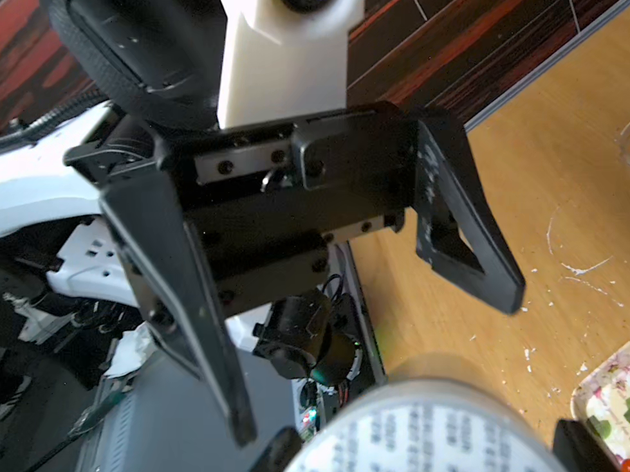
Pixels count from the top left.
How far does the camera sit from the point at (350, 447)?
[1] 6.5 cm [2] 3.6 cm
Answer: 1
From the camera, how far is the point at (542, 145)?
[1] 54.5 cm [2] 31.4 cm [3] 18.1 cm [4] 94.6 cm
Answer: 1
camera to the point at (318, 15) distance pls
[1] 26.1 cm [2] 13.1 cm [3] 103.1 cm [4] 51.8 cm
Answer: 2
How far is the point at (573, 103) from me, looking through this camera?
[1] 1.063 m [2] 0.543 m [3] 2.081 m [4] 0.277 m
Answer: 2
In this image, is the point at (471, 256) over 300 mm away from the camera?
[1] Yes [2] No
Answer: 2
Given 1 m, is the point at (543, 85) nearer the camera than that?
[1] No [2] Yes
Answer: 2
